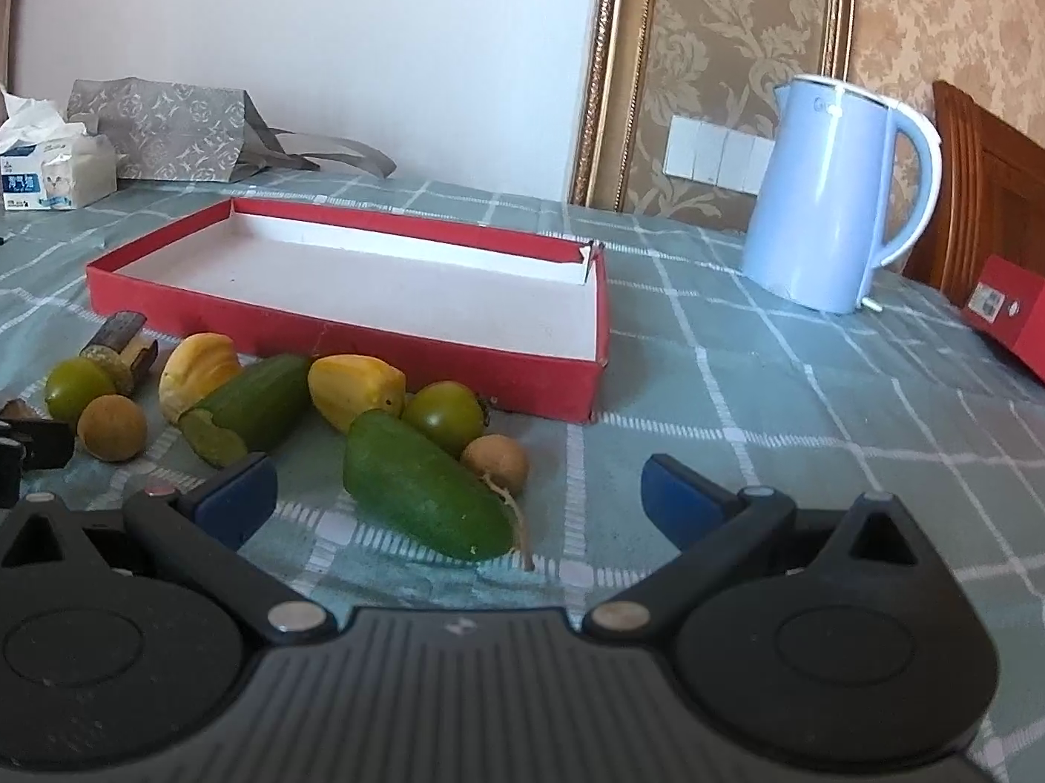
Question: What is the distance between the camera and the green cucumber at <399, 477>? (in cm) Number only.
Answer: 18.2

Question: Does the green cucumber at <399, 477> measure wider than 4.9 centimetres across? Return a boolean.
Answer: False

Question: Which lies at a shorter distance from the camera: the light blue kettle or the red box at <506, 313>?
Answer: red box

